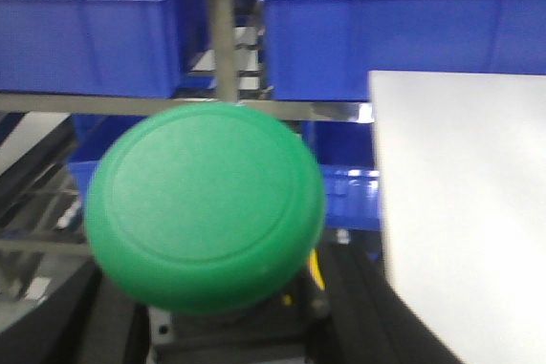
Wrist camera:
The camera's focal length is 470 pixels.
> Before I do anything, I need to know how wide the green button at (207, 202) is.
1.7 inches
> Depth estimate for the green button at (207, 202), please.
3.3 inches
